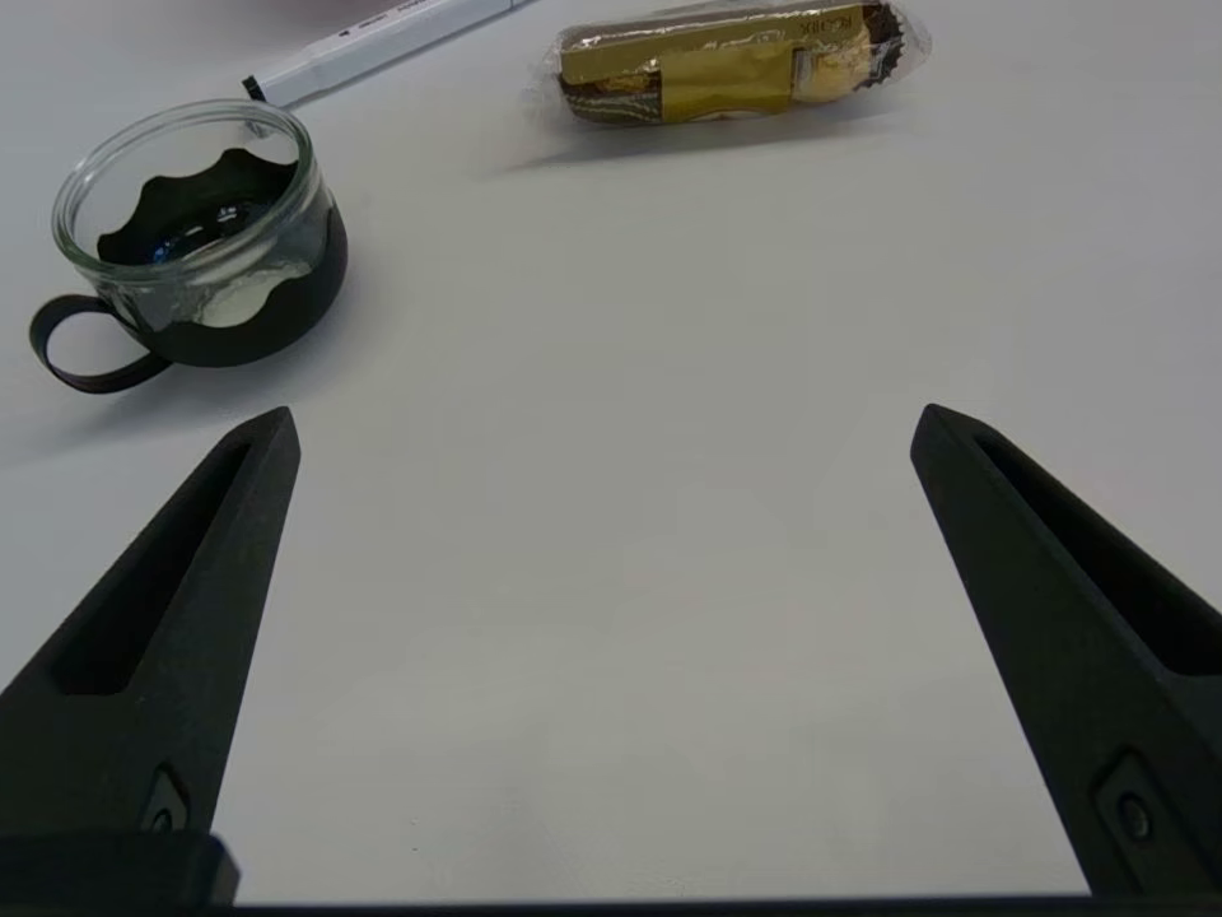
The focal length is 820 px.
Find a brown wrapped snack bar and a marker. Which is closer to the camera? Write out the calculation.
Brown wrapped snack bar: pixel (728, 63), depth ~ 27.1 cm
Marker: pixel (377, 49), depth ~ 34.4 cm
Comparison: 27.1 < 34.4
Answer: brown wrapped snack bar
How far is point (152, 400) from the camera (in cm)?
26.3
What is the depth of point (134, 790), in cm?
6.8
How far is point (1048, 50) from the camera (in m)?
0.293
